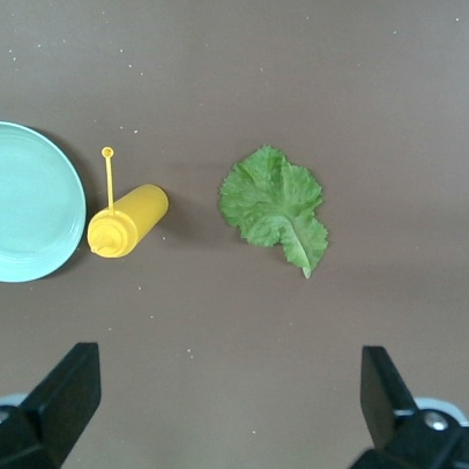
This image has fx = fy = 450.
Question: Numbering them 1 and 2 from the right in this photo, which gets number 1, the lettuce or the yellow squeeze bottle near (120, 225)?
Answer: The lettuce

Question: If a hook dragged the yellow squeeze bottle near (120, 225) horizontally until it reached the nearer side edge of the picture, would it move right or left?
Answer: Left

